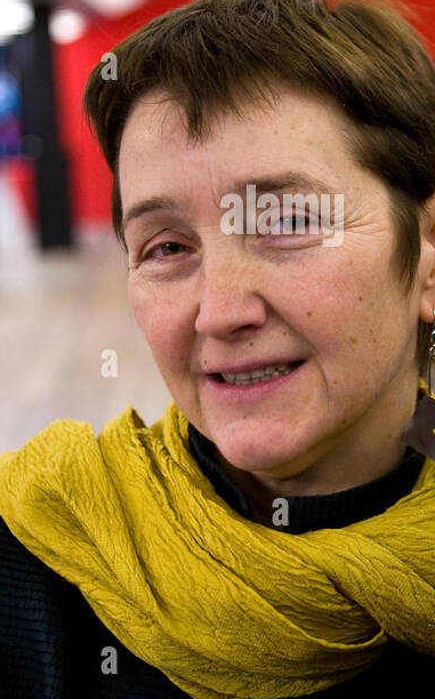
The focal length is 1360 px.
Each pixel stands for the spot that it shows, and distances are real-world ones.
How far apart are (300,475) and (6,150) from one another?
28146 millimetres

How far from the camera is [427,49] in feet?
4.05

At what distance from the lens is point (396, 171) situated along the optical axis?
1.15m

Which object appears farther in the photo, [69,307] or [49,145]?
[49,145]

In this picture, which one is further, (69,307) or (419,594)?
(69,307)

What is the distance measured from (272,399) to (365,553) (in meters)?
0.14

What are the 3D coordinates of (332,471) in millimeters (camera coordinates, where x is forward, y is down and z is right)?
(1185, 105, 100)

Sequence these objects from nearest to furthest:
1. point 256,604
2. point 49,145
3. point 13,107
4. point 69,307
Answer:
point 256,604, point 69,307, point 49,145, point 13,107

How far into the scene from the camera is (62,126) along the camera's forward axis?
44.7ft

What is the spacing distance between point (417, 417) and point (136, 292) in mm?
280

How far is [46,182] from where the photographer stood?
13553mm

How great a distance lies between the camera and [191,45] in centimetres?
111

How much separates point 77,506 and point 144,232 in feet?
0.77

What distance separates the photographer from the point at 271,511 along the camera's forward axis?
3.98ft

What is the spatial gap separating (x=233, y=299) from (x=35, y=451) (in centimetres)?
25

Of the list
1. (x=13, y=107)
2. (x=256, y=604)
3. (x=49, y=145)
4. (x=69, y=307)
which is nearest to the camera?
(x=256, y=604)

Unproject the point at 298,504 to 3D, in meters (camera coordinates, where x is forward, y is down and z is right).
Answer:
(1.17, 0.13, 0.07)

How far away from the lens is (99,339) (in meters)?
8.30

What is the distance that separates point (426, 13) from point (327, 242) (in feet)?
1.99

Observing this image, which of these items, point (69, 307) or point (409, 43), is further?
point (69, 307)

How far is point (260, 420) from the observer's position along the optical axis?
111cm

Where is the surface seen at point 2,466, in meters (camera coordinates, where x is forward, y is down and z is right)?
(1.20, 0.10, -0.19)

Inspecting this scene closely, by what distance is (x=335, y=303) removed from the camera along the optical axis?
1.10m
